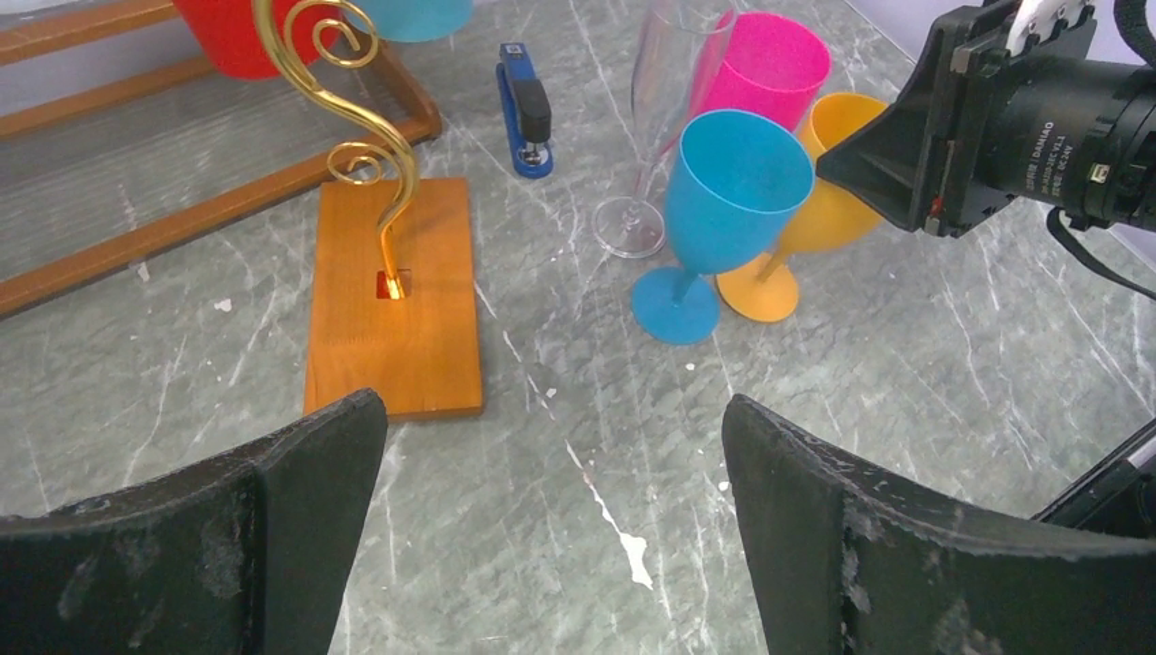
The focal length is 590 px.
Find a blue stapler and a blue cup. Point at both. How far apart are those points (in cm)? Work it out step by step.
Blue stapler: pixel (520, 85), depth ≈ 51.9 cm
Blue cup: pixel (740, 187), depth ≈ 40.5 cm
Offset in the image plane ≈ 20.2 cm
Depth offset = 51.9 - 40.5 = 11.4 cm
Distance = √(offset in the image plane² + depth offset²) = √(20.2² + 11.4²) = 23.2 cm
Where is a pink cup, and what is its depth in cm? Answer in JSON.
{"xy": [776, 62], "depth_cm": 44.5}
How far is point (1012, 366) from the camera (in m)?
0.497
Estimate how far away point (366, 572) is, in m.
0.369
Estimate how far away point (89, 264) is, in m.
0.429
